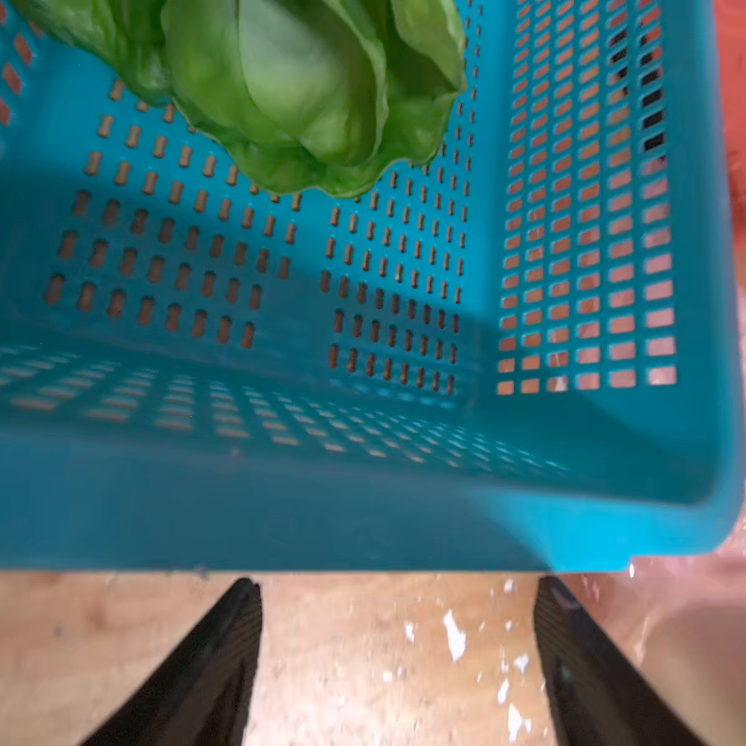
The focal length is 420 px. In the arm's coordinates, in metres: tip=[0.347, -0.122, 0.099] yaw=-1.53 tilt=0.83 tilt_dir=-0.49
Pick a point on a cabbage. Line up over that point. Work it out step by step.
Cabbage: pixel (324, 86)
Where the gripper would land: (296, 539)
Offset right in the picture ≈ -0.014 m, after correcting for the viewing angle (in raw pixels, the point is right of the landing spot)
Offset up in the picture ≈ 0.145 m
Picture right, in the arm's axes = (cos(yaw), sin(yaw)) = (cos(-1.53), sin(-1.53)) = (0.041, -0.999)
Picture up, in the arm's axes = (-sin(yaw), cos(yaw)) = (0.999, 0.041)
Move = offset right × picture right + offset up × picture up = -0.014 × (0.041, -0.999) + 0.145 × (0.999, 0.041) = (0.144, 0.020) m
New position = tip + move = (0.347, -0.122) + (0.144, 0.020) = (0.491, -0.102) m
Distance to move = √(0.144² + 0.020²) = 0.145 m
Already lined up (within 0.02 m)? 0.145 ≥ 0.02, so no
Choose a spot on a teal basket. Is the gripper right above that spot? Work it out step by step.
Teal basket: pixel (96, 262)
Where the gripper would land: (296, 539)
Offset right in the picture ≈ -0.077 m
Offset up in the picture ≈ 0.092 m
Picture right, in the arm's axes = (cos(yaw), sin(yaw)) = (cos(-1.53), sin(-1.53)) = (0.041, -0.999)
Picture up, in the arm's axes = (-sin(yaw), cos(yaw)) = (0.999, 0.041)
Move = offset right × picture right + offset up × picture up = -0.077 × (0.041, -0.999) + 0.092 × (0.999, 0.041) = (0.089, 0.081) m
New position = tip + move = (0.347, -0.122) + (0.089, 0.081) = (0.436, -0.041) m
Distance to move = √(0.089² + 0.081²) = 0.120 m
Lined up (within 0.02 m)? 0.120 ≥ 0.02, so no
